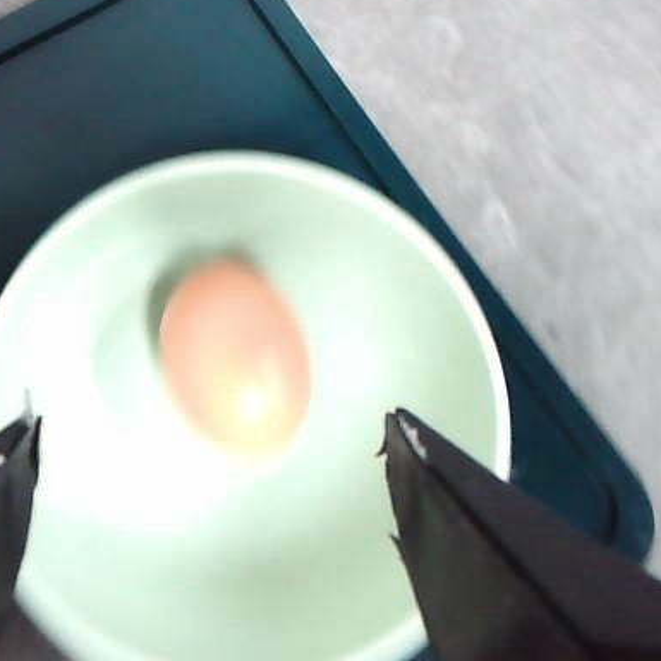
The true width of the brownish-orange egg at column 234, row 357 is 4.5 cm.
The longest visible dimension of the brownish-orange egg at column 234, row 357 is 6.3 cm.
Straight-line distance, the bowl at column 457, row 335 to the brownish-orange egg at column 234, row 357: 6.6 cm.
